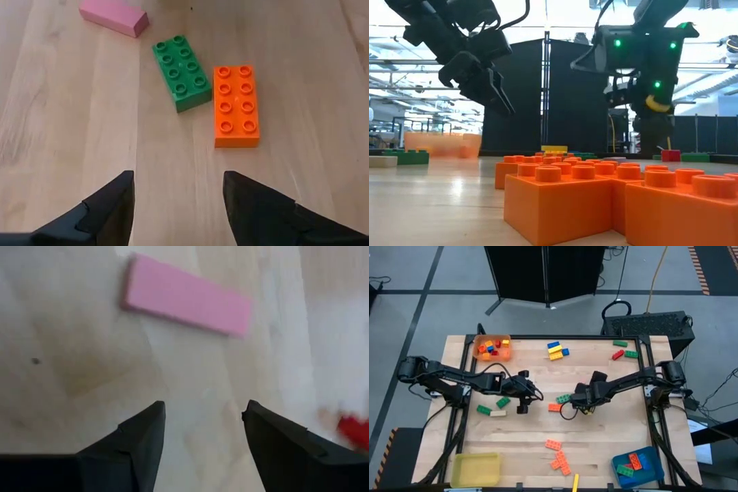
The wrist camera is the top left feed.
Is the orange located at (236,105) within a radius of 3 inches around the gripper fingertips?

Nope

